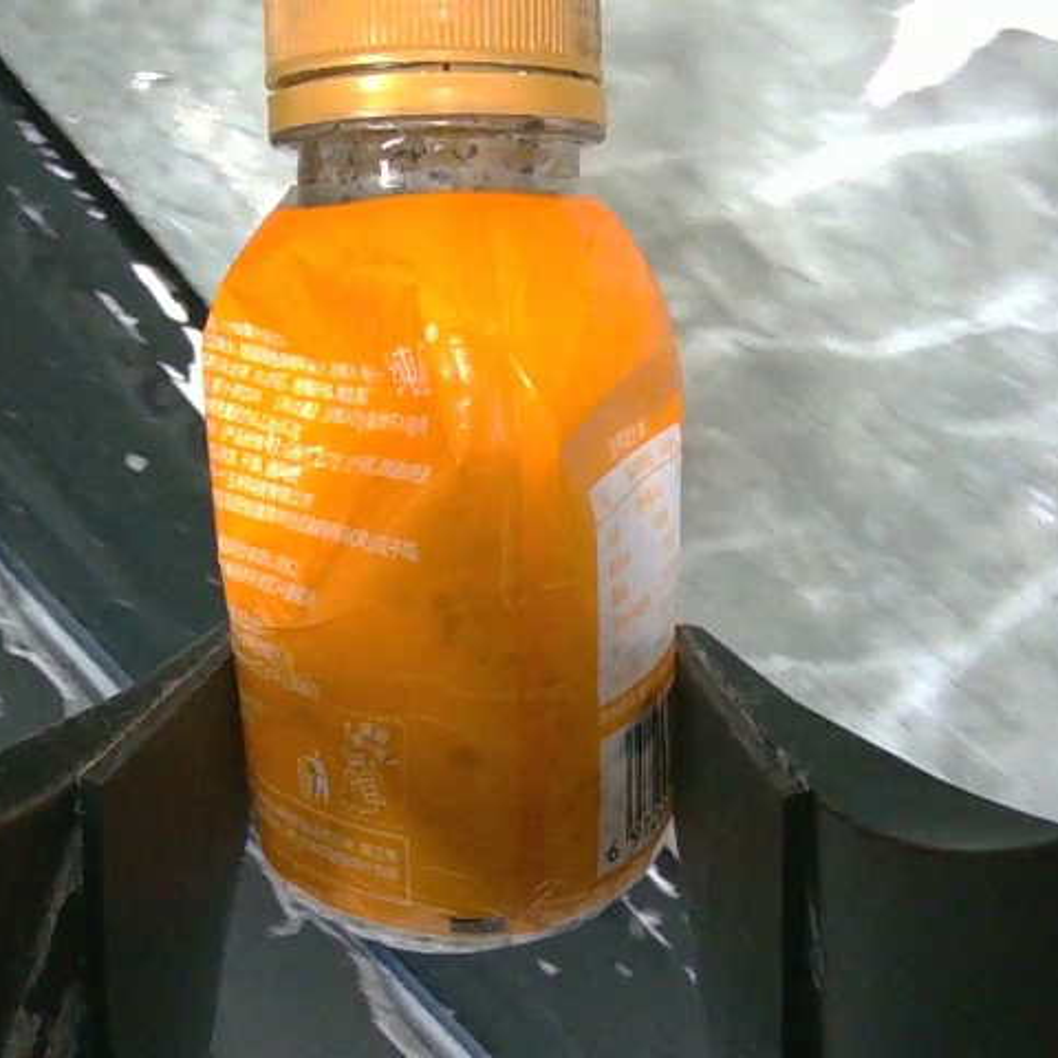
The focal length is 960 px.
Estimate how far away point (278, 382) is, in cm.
10.0
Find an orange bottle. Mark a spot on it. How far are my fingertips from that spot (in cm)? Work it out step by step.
Where the fingertips would meet: at (471, 645), depth ≈ 14.9 cm
Orange bottle: at (441, 362), depth ≈ 9.4 cm
Forward = object depth - fingertip depth = 9.4 - 14.9 = -5.5 cm
Right of the fingertips ≈ -0.1 cm
Down from the fingertips ≈ -3.5 cm
Total distance = √(forward² + right² + down²) = √((-5.5)² + (-0.1)² + (-3.5)²) = 6.5 cm
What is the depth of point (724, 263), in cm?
14.8
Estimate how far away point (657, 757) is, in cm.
12.1
